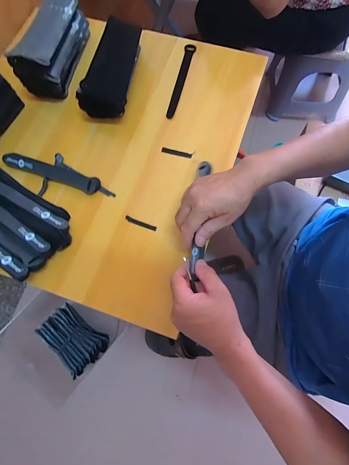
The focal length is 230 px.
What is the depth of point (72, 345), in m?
0.75
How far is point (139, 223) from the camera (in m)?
0.41
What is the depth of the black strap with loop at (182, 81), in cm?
49.7
